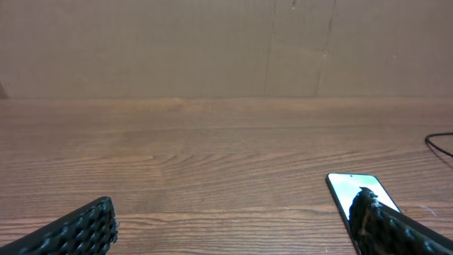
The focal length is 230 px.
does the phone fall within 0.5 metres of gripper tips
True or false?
True

